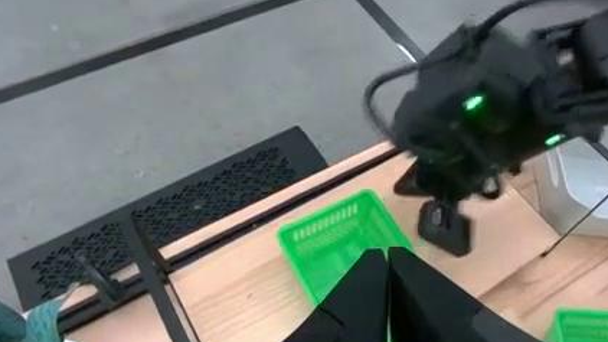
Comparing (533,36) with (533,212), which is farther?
(533,212)

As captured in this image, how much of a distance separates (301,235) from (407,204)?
145 mm

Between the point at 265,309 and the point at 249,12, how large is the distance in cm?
185.9

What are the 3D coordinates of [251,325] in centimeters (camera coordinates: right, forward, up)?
(-5.3, 47.7, -15.8)

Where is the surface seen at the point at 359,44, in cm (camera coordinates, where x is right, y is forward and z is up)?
(24.2, 201.5, 54.4)

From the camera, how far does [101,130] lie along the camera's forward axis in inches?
68.57

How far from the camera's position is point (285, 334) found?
0.471 meters

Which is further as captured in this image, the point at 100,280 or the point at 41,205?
the point at 41,205

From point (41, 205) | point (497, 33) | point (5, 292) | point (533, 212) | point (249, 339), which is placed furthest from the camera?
point (41, 205)

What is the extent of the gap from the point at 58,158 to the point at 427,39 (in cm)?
154.1

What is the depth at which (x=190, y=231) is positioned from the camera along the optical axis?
34.76 inches

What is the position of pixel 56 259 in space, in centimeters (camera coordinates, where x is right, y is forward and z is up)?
(-43.6, 85.5, -15.7)

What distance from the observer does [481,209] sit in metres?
0.549

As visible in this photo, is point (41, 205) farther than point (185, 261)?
Yes

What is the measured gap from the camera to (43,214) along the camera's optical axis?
61.10 inches

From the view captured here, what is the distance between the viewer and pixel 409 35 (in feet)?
6.800

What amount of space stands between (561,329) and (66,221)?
1481 millimetres

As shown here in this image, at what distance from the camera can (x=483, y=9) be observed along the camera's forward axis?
2.195 m

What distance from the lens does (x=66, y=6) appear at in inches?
83.83

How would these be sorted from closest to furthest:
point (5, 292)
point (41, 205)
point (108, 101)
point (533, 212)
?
point (533, 212)
point (5, 292)
point (41, 205)
point (108, 101)

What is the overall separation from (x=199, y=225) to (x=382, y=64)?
1.295m

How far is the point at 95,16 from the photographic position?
6.872 feet

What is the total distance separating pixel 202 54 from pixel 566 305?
5.688ft
